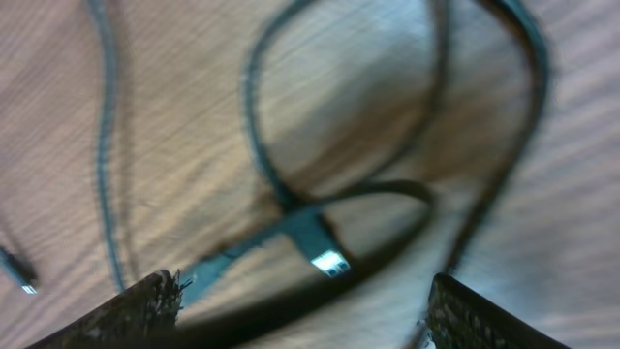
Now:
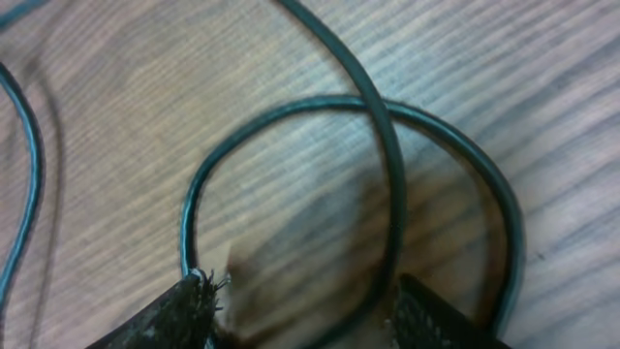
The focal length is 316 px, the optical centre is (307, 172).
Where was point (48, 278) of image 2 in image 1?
[131, 142]
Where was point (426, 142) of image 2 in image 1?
[477, 11]
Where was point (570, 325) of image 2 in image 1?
[572, 170]
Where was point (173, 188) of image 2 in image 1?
[235, 60]
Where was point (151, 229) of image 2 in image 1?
[217, 98]
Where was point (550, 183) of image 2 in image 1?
[588, 49]
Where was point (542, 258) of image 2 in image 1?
[563, 117]
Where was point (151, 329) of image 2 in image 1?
on the gripper
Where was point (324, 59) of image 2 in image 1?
out of view
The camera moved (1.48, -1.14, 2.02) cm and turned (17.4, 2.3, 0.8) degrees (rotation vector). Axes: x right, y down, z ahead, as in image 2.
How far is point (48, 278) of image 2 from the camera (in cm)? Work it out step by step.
In image 1: (131, 142)
Lens distortion: small
With the camera's turn undone = (131, 142) rotated by (-17.4, -2.3, -0.8) degrees = (111, 242)
Disparity in x = 111 - 48 = 63 px
Pixels from centre = 111 - 307 = -196 px
Depth = (focal length * move right - pixels from centre * move ahead) / disparity = (316 * 1.48 - (-196) * 2.02) / 63 = (467.68 - (-395.92)) / 63 = 863.6 / 63 = 13.7 cm
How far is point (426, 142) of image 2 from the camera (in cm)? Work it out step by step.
In image 1: (477, 11)
Lens distortion: small
With the camera's turn undone = (477, 11) rotated by (-17.4, -2.3, -0.8) degrees = (444, 118)
Disparity in y = 118 - 142 = -24 px
Pixels from centre = 118 - 172 = -54 px
Depth = (focal length * move down - pixels from centre * move ahead) / disparity = (316 * (-1.14) - (-54) * 2.02) / (-24) = (-360.24 - (-109.08)) / (-24) = -251.16 / (-24) = 10.5 cm
